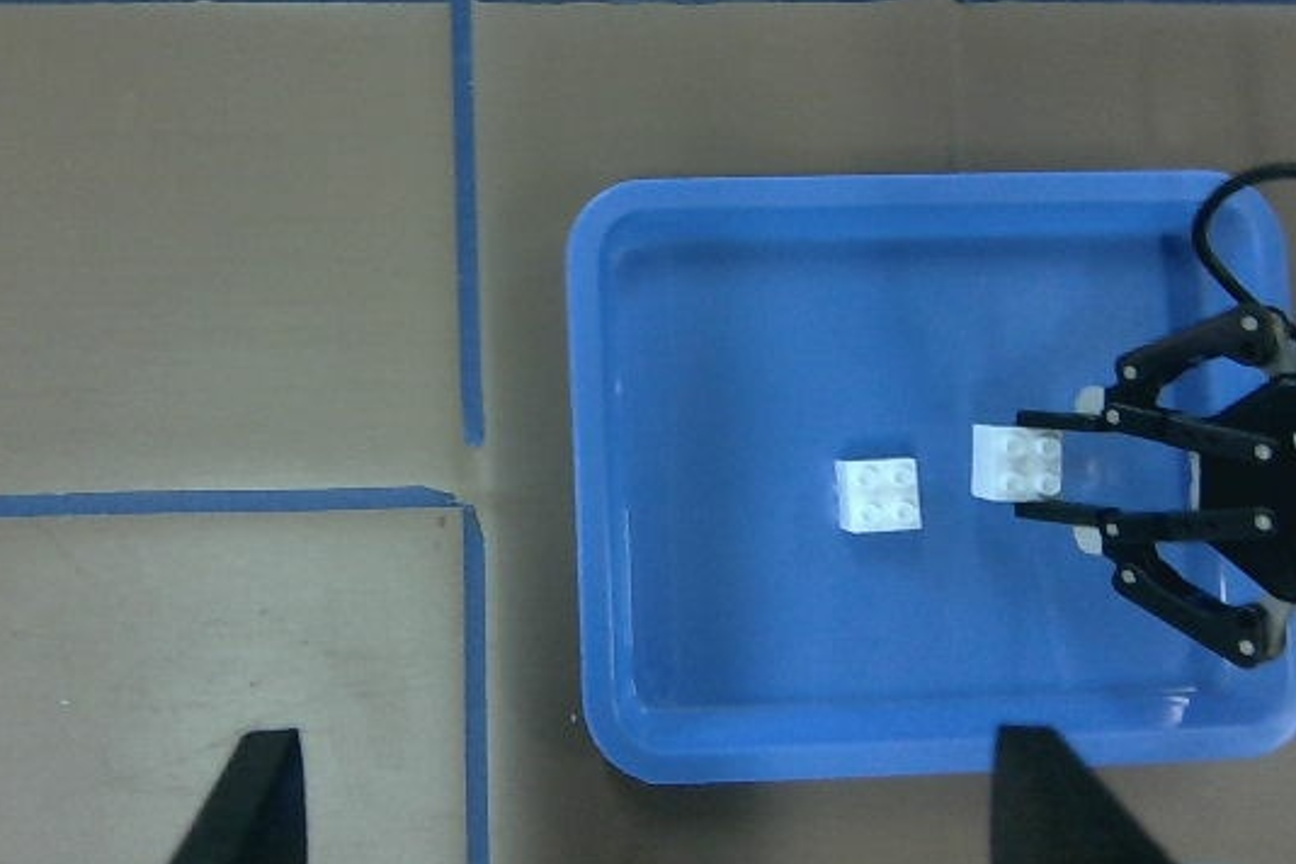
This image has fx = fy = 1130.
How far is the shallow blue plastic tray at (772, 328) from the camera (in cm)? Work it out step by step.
True span ≈ 26.5 cm
Edges: (930, 177), (952, 769)
Span in pixels = sqrt((952 - 930)^2 + (769 - 177)^2) = 592 px
Depth = focal length * true span / span in pixels = 1130 * 26.5 / 592 = 50.6 cm
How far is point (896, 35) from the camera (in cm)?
54.8
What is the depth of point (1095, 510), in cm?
46.6
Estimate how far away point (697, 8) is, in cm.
54.5
